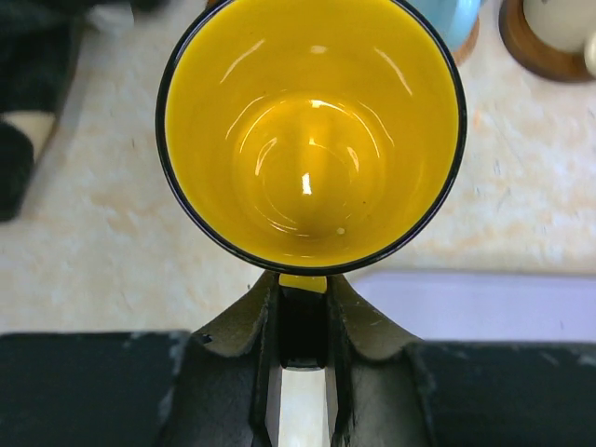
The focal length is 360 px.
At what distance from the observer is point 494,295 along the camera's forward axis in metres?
0.262

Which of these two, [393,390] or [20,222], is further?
[20,222]

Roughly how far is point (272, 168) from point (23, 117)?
7.88 inches

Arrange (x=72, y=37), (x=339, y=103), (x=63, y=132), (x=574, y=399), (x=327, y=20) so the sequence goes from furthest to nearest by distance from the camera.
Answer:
(x=63, y=132) → (x=72, y=37) → (x=339, y=103) → (x=327, y=20) → (x=574, y=399)

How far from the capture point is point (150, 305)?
10.62 inches

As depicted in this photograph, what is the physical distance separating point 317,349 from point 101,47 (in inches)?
12.73

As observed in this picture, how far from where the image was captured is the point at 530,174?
280mm

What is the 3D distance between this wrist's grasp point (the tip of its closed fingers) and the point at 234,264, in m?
0.136

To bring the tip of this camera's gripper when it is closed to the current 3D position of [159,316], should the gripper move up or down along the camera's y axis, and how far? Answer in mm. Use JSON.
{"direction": "down", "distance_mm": 49}

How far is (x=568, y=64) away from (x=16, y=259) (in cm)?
45.9

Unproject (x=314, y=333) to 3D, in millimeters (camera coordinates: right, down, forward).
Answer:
(4, 35, 116)

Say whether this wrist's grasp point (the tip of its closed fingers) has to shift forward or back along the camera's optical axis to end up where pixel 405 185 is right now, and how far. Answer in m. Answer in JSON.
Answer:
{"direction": "back", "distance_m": 0.019}

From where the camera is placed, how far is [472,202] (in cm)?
27.8

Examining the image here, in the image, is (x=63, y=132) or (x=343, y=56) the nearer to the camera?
(x=343, y=56)

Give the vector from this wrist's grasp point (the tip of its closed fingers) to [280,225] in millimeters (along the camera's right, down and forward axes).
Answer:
(-10, -18, 9)

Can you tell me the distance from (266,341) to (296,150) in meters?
0.100

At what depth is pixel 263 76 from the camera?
13.8 centimetres

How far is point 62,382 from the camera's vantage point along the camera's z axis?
32 mm

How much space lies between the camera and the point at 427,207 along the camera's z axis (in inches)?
4.09

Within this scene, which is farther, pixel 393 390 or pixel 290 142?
pixel 290 142

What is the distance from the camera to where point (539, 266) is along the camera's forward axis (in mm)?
268

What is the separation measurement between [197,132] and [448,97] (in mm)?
79

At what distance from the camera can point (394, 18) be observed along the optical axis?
109 millimetres

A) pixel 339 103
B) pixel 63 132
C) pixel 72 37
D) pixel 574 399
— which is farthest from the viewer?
pixel 63 132

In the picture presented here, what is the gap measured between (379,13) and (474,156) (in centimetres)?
20.7

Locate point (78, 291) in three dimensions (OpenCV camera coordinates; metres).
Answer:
(-0.170, 0.051, 0.273)

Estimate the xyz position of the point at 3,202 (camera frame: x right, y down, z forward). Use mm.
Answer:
(-210, -15, 252)
